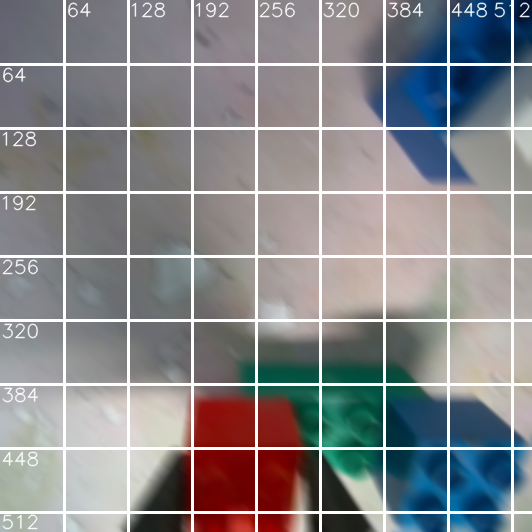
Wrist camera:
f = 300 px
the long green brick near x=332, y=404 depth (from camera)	97 mm.
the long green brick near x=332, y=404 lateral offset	28 mm to the right.
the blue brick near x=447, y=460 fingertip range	57 mm.
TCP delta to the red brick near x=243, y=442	1 mm to the left; 18 mm up; 9 mm back.
